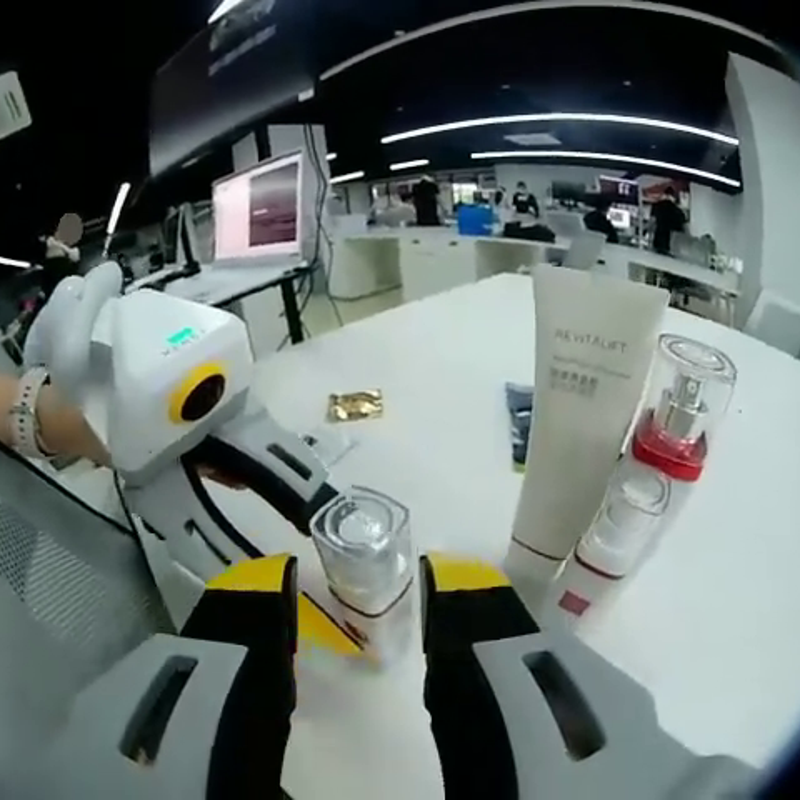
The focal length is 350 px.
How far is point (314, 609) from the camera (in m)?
0.139
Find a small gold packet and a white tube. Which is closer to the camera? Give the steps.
Small gold packet: at (349, 407), depth: about 41.5 cm
White tube: at (595, 320), depth: about 11.7 cm
Compare the depths: 11.7 < 41.5
Closer: white tube
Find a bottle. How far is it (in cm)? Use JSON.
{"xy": [362, 540], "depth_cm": 11.0}
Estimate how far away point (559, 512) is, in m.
0.157
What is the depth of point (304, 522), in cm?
17.0
